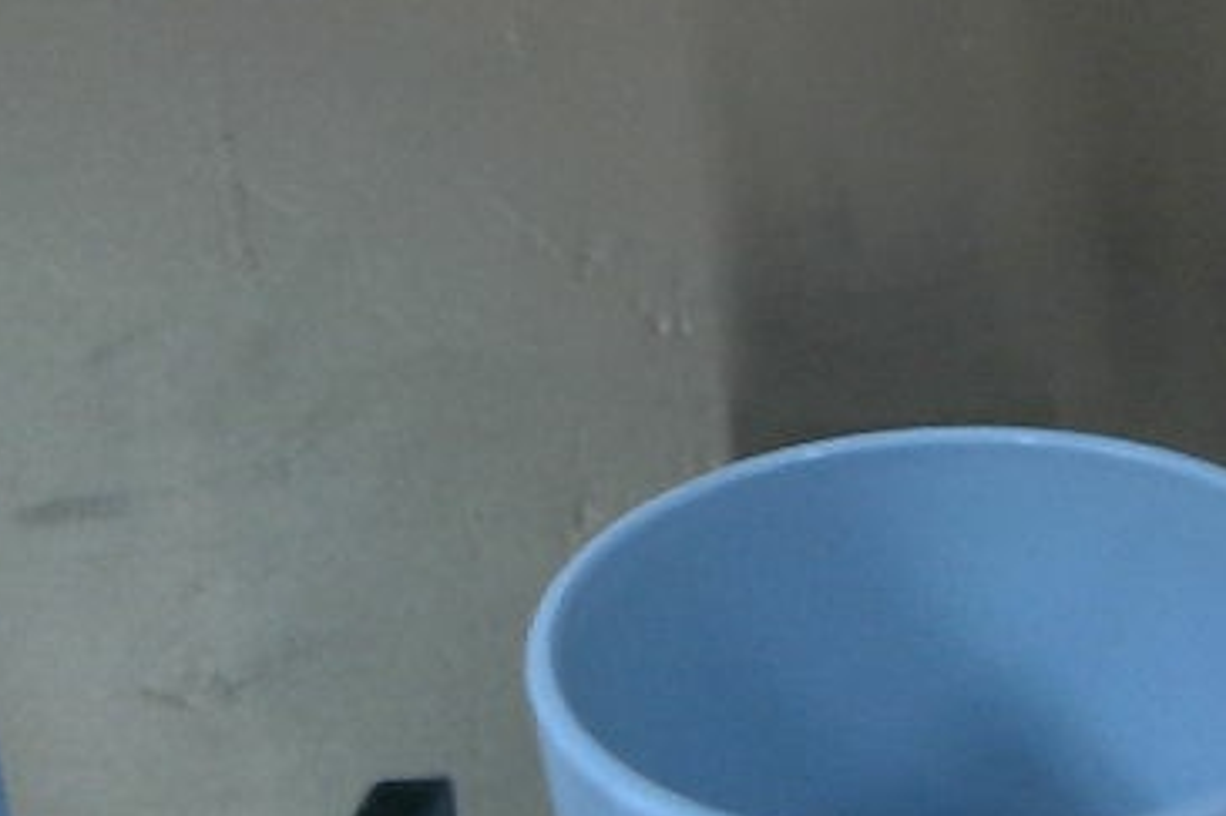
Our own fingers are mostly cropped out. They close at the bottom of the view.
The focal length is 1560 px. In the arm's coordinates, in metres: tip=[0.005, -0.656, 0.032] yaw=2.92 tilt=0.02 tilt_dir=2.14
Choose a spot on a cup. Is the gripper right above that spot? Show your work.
Cup: at (952, 733)
Spot straight below the gripper: (914, 709)
Gap right in the image ≈ 0.004 m
Gap up in the image ≈ -0.003 m
Image right, in the arm's axes = (cos(yaw), sin(yaw)) = (cos(2.92), sin(2.92)) = (-0.976, 0.220)
Image up, in the arm's axes = (-sin(yaw), cos(yaw)) = (-0.220, -0.976)
Move = gap right × image right + gap up × image up = 0.004 × (-0.976, 0.220) + (-0.003) × (-0.220, -0.976) = (-0.003, 0.004) m
New position = tip + move = (0.005, -0.656) + (-0.003, 0.004) = (0.002, -0.652) m
Length of the move = √((-0.003)² + 0.004²) = 0.005 m
Lined up (within 0.02 m)? 0.005 < 0.02, so yes
